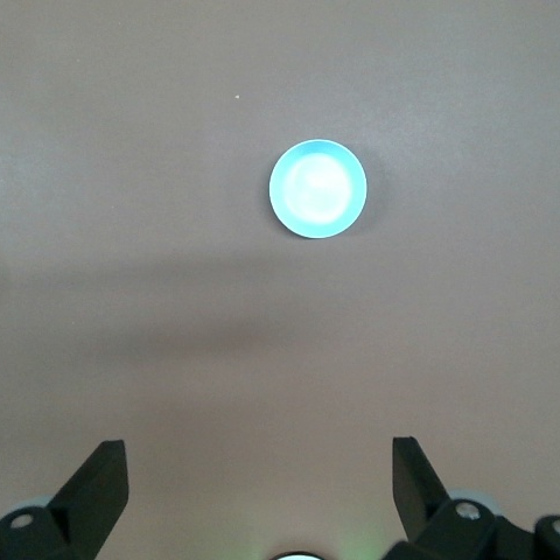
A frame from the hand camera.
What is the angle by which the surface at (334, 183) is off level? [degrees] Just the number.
2
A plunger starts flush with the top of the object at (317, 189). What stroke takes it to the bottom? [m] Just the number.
0.023
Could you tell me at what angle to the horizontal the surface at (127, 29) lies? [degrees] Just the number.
0
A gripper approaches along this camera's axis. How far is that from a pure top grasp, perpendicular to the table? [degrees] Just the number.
11
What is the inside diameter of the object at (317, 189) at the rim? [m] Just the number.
0.113
